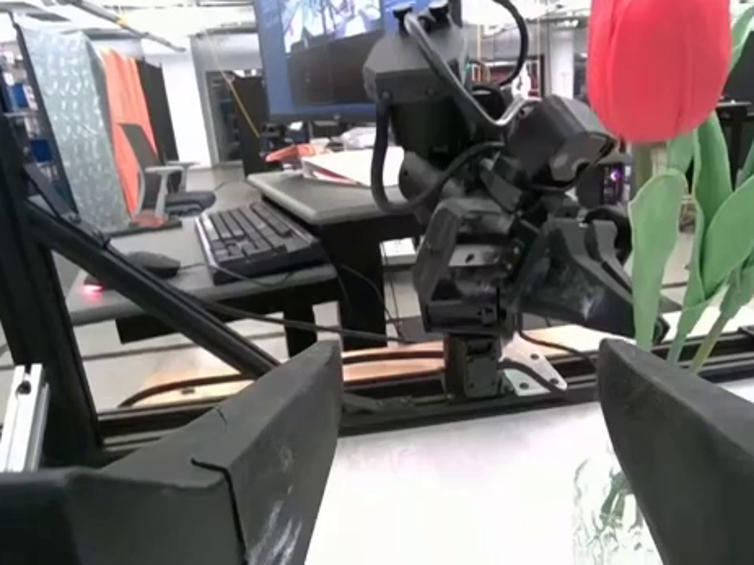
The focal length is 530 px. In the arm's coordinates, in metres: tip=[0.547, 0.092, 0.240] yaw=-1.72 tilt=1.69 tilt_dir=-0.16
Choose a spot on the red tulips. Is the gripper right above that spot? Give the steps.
Red tulips: pixel (661, 51)
Going straight down, the gripper lands: below the image
Gap right in the image: about 0.047 m
Gap up in the image: about 0.022 m
Image right, in the arm's axes = (cos(yaw), sin(yaw)) = (cos(-1.72), sin(-1.72)) = (-0.149, -0.989)
Image up, in the arm's axes = (-sin(yaw), cos(yaw)) = (0.989, -0.149)
Move = gap right * image right + gap up * image up = 0.047 * (-0.149, -0.989) + 0.022 * (0.989, -0.149) = (0.015, -0.050) m
Goal = tip + move = (0.547, 0.092) + (0.015, -0.050) = (0.562, 0.042) m
Length of the move = sqrt(0.015^2 + (-0.050)^2) = 0.052 m
Lined up (within 0.02 m)? 0.052 >= 0.02, so no
